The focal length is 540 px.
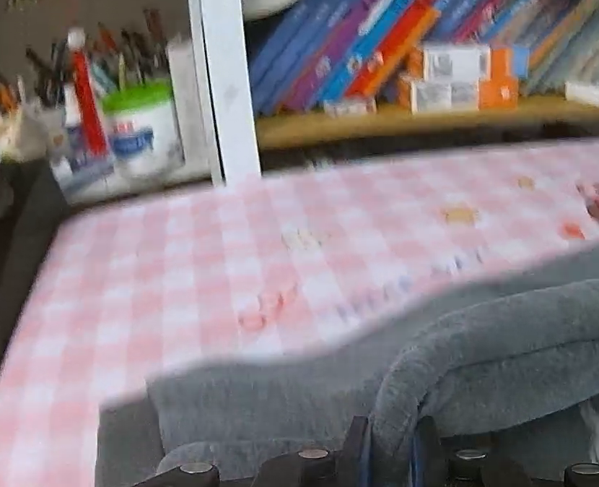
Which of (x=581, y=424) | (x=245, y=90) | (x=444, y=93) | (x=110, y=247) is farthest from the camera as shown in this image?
(x=444, y=93)

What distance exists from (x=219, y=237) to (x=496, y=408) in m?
0.348

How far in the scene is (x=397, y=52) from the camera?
622 mm

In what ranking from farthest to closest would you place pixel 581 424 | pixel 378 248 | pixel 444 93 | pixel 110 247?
pixel 444 93, pixel 110 247, pixel 378 248, pixel 581 424

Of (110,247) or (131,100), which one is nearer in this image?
(110,247)

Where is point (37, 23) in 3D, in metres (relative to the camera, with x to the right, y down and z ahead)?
(-0.412, -0.338, 0.708)

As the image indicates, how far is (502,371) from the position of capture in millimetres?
162

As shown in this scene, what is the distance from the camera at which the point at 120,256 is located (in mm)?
469

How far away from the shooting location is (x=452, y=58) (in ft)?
1.920

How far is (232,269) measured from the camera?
0.424 m

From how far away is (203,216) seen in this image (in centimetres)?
51.6

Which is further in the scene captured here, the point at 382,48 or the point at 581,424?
the point at 382,48

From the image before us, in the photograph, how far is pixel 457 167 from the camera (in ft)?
1.860

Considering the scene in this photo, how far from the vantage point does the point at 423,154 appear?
0.621 metres

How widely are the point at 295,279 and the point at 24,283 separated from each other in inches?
9.48

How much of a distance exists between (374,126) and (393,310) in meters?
0.309

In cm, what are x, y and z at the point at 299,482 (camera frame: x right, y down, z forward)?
(-0.1, 4.1, 8.8)

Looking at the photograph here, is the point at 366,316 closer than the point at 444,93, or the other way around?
the point at 366,316

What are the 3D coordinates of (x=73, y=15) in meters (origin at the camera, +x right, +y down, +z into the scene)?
(-0.352, -0.344, 0.714)

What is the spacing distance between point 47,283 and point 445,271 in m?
0.337

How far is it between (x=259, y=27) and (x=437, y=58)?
211mm

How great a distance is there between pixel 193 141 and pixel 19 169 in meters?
0.209

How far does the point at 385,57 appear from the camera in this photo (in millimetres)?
626
